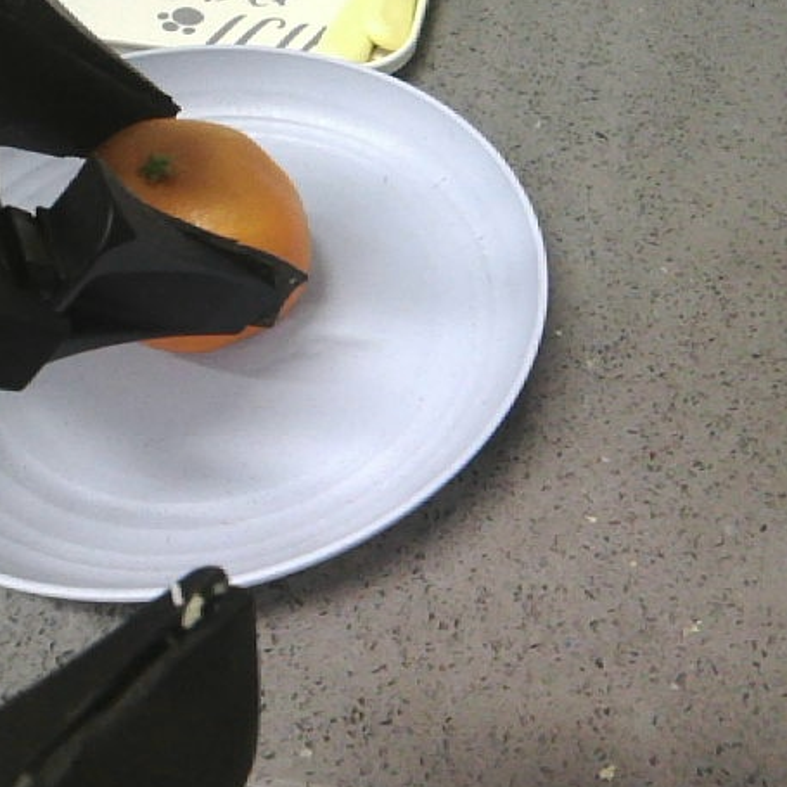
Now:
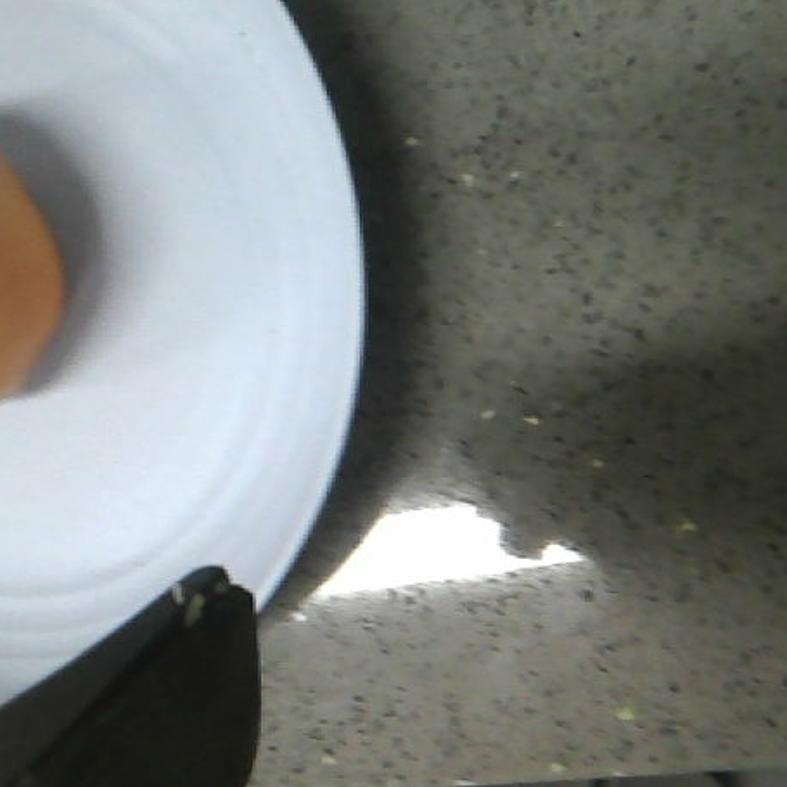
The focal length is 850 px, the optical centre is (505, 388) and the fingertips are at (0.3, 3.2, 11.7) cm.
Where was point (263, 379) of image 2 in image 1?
[396, 427]
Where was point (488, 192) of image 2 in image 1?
[601, 376]
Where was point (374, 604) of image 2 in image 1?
[410, 621]
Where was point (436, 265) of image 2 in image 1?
[551, 404]
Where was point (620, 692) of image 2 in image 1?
[604, 754]
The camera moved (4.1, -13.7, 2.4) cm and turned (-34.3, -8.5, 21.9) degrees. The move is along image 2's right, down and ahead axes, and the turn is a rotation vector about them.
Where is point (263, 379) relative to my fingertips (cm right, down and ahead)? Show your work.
Same point in image 1: (396, 427)
Lens distortion: small
With the camera's turn undone = (396, 427) rotated by (34.3, 8.5, -21.9) degrees = (433, -99)
Shift in y = -99 − 379 = -478 px
Pixels from centre = -99 − 388 = -487 px
Depth = (focal length × move down − pixels from centre × move ahead) / shift = (850 × (-13.7) − (-487) × 2.4) / (-478) = (-11645 − (-1168.8)) / (-478) = -10476.2 / (-478) = 21.9 cm
Right of the camera = (x − centre x) × depth / focal length = (263 − 505) × 21.9 / 850 = -6.2 cm
Down from the camera = (y − centre y) × depth / focal length = (379 − 388) × 21.9 / 850 = -0.2 cm
Offset = (right, down, depth) − fingertips = (-6.2, -0.2, 21.9) − (0.3, 3.2, 11.7) = (-6.5, -3.4, 10.2) cm
Would closing now pinch that exact spot? no
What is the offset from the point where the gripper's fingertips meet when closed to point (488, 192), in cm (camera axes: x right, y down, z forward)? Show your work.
Same point in image 1: (601, 376)
Lens distortion: small
With the camera's turn undone = (601, 376) rotated by (34.3, 8.5, -21.9) degrees = (640, -285)
Shift in y = -285 − 192 = -477 px
Pixels from centre = -285 − 388 = -673 px
Depth = (focal length × move down − pixels from centre × move ahead) / shift = (850 × (-13.7) − (-673) × 2.4) / (-477) = (-11645 − (-1615.2)) / (-477) = -10029.8 / (-477) = 21.0 cm
Right of the camera = (x − centre x) × depth / focal length = (488 − 505) × 21.0 / 850 = -0.4 cm
Down from the camera = (y − centre y) × depth / focal length = (192 − 388) × 21.0 / 850 = -4.8 cm
Offset = (right, down, depth) − fingertips = (-0.4, -4.8, 21.0) − (0.3, 3.2, 11.7) = (-0.7, -8.0, 9.3) cm
Would closing now pinch that exact spot? no
